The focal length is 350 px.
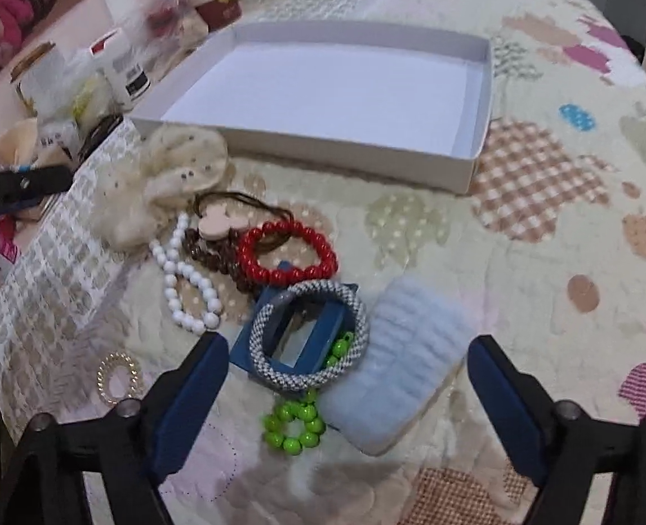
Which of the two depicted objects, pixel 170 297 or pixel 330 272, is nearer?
pixel 330 272

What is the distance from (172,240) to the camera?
229 mm

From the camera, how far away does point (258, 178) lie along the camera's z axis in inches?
10.32

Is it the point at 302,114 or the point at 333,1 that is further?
the point at 333,1

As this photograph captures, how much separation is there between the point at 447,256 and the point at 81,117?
0.470 m

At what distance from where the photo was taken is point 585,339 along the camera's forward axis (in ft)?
0.523

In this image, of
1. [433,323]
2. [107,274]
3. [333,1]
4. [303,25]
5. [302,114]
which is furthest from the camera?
[333,1]

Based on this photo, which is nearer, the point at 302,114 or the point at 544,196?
the point at 544,196

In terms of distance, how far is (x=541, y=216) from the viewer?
0.669ft

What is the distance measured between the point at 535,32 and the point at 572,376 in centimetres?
45.7

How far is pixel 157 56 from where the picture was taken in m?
0.401

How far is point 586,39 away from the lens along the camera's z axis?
32.4 cm

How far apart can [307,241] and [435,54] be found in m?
0.269

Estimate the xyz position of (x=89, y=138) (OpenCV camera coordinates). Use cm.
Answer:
(-30.8, -15.5, 35.4)

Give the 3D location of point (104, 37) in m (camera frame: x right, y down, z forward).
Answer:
(-0.289, -0.282, 0.307)

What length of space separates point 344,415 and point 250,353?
0.053 m

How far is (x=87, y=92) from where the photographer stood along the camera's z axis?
1.126 feet

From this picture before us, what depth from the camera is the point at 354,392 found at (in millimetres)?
143

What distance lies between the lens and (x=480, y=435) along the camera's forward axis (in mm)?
150

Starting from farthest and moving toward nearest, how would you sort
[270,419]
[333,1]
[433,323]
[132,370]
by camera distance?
[333,1], [132,370], [270,419], [433,323]

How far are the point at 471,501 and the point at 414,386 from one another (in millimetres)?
78

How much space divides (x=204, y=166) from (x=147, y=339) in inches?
5.25

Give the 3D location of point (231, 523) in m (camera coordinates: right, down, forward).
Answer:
(-0.053, 0.145, 0.146)
